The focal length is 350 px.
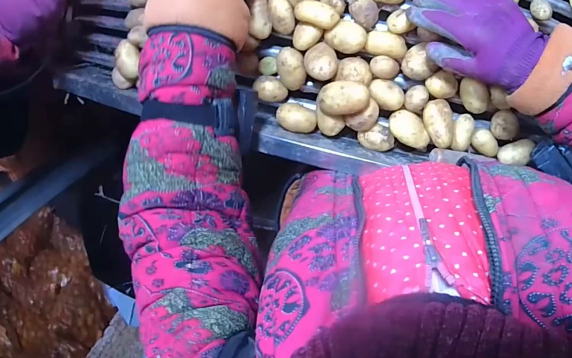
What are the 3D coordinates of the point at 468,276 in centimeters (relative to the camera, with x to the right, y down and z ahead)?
(10.3, 6.1, 18.1)

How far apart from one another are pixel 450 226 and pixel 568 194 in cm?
10.1

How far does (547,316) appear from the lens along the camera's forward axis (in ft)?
0.455

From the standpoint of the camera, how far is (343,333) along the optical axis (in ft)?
0.431

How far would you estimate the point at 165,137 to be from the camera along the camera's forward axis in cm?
28.6

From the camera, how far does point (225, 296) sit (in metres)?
0.261

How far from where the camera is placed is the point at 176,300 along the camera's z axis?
242mm

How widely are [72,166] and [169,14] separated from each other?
0.868m

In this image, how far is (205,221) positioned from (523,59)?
0.321m

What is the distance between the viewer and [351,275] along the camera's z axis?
22.3cm

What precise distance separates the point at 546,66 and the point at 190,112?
1.042ft

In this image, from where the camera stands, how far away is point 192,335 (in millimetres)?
225

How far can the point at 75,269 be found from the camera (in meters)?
1.643

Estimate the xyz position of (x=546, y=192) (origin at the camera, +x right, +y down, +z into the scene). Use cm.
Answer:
(19.0, 1.7, 21.0)

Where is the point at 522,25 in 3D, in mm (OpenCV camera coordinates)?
(225, -144, 259)

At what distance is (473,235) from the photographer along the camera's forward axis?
0.208m
